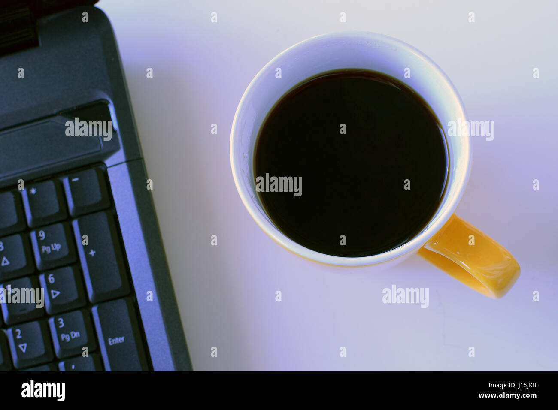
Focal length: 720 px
Measured across, the mug rim comes to 3.4 inches.
Of the two, the mug rim and the black coffee, the one nearest the camera is the mug rim.
The width of the yellow mug handle is 0.8 inches.
The enter key at pixel (119, 336) measures 0.7 inches across.
